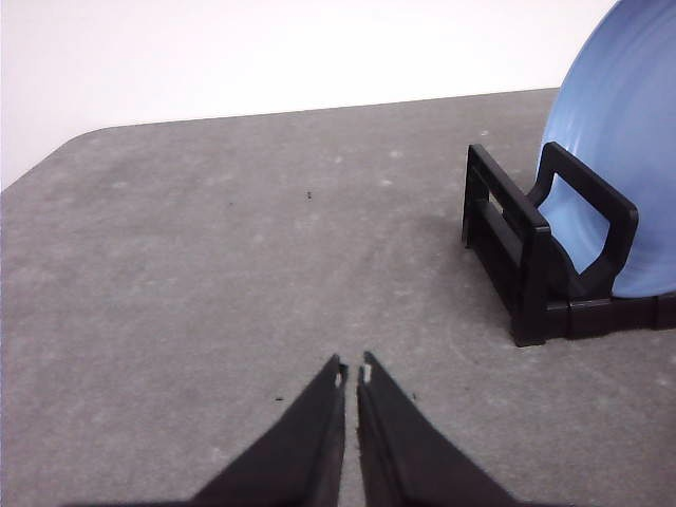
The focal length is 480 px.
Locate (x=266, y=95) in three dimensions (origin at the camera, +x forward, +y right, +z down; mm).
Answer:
(695, -123, -227)

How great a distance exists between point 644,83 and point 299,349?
28.5 cm

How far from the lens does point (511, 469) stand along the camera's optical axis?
21.9 centimetres

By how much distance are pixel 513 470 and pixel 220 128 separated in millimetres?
594

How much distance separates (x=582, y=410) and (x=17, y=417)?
305 mm

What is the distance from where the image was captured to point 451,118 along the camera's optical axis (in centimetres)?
62.3

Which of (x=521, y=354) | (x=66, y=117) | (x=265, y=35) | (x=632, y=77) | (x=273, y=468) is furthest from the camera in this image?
(x=66, y=117)

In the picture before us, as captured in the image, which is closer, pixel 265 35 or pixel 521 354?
pixel 521 354

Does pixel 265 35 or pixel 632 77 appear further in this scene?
pixel 265 35

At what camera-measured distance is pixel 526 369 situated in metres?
0.27

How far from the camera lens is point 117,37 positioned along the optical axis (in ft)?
2.14

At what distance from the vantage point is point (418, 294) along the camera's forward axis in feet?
1.09

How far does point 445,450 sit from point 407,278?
0.882 feet

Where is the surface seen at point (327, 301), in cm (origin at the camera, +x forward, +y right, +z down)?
(33.2, -1.6, 3.4)

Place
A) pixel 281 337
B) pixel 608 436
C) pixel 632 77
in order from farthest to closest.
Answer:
pixel 632 77 > pixel 281 337 > pixel 608 436

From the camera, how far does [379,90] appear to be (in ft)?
2.27

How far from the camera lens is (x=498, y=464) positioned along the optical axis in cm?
22.2

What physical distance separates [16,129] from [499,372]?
775 mm

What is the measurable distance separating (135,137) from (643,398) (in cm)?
66.5

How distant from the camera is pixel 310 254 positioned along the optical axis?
1.260 ft

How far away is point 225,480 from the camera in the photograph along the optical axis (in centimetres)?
7.2

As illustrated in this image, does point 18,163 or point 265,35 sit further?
point 18,163

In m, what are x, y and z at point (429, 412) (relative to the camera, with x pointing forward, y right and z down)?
(0.249, 0.040, 0.083)
